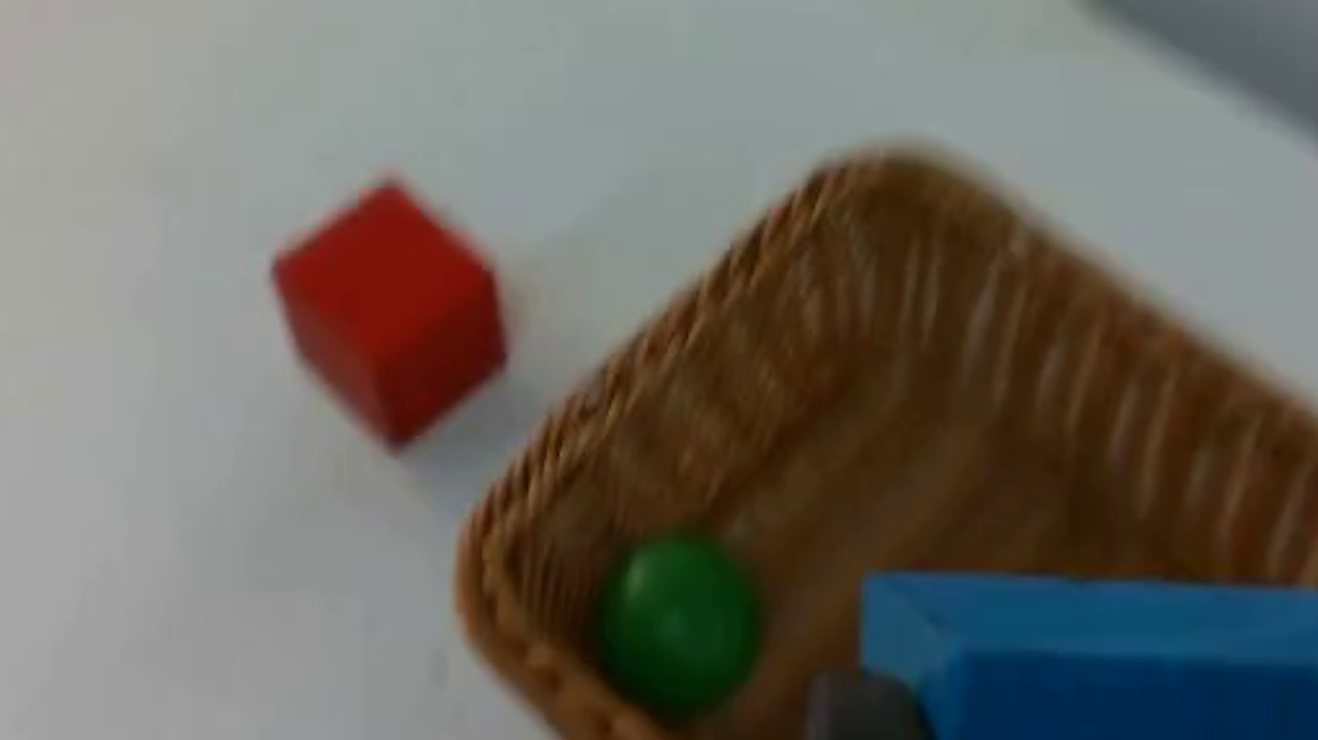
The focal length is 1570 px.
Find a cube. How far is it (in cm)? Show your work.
Pixel: (385, 297)
Opposite edges: (325, 226), (463, 396)
Apparent span = sqrt((463 - 325)^2 + (396 - 226)^2) = 219 px
Real span ≈ 6.5 cm
Depth = focal length * real span / apparent span = 1570 * 6.5 / 219 = 46.6 cm
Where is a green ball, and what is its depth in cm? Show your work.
Pixel: (679, 622)
Opposite edges: (678, 537), (678, 715)
Apparent span = 715 - 537 = 178 px
Real span ≈ 4.5 cm
Depth = focal length * real span / apparent span = 1570 * 4.5 / 178 = 39.7 cm
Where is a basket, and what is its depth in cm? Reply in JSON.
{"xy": [896, 382], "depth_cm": 48.1}
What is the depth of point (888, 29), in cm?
58.9
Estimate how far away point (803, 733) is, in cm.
41.5
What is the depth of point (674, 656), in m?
0.393
